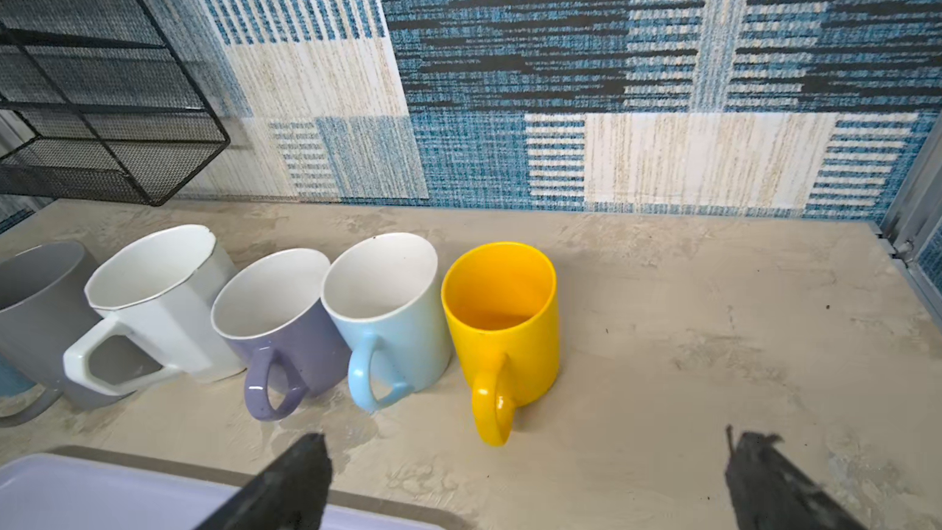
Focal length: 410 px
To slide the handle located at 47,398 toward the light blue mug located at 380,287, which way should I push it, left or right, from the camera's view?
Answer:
right
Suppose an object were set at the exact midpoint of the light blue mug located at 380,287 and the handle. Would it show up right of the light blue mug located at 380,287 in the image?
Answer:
no
